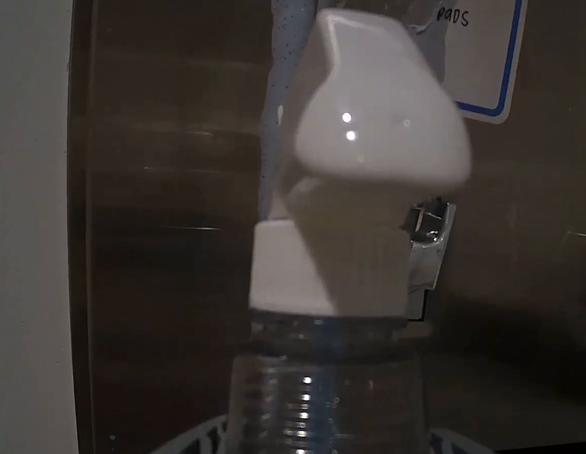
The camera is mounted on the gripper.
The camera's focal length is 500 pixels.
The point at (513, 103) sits 203 mm from the camera.
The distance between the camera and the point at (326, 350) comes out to 84 mm.
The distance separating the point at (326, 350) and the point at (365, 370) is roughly 8 mm.
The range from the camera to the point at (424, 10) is 191 mm.
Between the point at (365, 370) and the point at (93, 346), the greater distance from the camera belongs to the point at (93, 346).
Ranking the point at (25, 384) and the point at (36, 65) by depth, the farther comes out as the point at (25, 384).
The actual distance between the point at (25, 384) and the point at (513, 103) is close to 257 mm.
